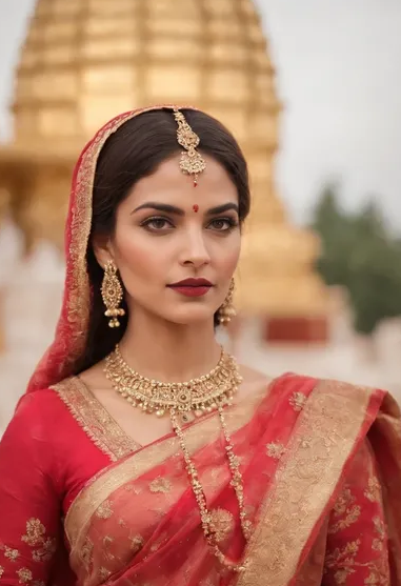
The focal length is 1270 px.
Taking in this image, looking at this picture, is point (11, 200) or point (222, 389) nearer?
point (222, 389)

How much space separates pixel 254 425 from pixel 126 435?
0.99ft

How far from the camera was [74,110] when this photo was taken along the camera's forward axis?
14647mm

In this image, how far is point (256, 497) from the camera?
9.35 feet

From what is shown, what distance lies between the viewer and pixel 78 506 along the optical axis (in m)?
2.76

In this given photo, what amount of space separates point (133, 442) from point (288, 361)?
35.5 feet

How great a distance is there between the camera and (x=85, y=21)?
47.4ft

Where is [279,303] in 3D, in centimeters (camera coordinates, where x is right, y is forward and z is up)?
(91, 1459, -12)

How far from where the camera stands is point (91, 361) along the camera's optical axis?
3119mm

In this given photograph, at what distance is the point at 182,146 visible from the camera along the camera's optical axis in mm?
2857

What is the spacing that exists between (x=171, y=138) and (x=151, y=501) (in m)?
0.81

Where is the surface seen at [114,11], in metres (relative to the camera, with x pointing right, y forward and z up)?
(-0.98, 14.28, 3.19)

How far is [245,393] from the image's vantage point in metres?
3.03

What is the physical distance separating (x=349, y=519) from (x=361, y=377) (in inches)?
483

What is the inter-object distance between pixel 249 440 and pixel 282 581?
1.07 feet

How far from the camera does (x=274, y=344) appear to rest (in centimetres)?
1407

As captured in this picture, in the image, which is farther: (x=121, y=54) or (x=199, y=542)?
(x=121, y=54)

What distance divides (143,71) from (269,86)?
155cm

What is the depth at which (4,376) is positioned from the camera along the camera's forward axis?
1078cm

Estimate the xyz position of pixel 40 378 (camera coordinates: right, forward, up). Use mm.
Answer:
(-388, 3084, -207)

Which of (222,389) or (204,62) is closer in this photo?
(222,389)
